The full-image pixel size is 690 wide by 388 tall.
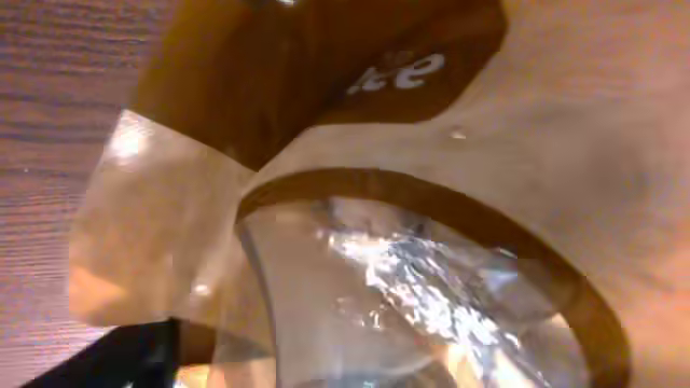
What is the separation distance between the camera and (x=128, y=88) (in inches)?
3.67

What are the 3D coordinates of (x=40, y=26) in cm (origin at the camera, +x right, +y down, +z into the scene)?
(-7.7, -4.2, 8.7)

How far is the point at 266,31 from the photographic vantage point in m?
0.09

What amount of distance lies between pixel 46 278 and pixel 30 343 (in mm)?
32

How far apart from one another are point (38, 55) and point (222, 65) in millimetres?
48

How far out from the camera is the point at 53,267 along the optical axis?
0.11 m

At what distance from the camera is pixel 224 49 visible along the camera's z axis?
8.9 centimetres

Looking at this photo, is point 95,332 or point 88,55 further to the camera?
point 95,332

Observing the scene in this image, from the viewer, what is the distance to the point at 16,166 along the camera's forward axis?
0.10m

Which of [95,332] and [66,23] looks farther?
[95,332]

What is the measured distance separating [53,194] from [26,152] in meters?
0.01

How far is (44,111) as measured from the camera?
0.311 ft

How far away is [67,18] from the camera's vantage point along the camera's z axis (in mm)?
87

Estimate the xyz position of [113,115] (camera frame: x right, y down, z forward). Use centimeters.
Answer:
(-6.4, -2.2, 9.6)

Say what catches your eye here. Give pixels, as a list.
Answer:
- bag [432,216]

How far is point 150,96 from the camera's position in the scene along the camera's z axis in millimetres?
93
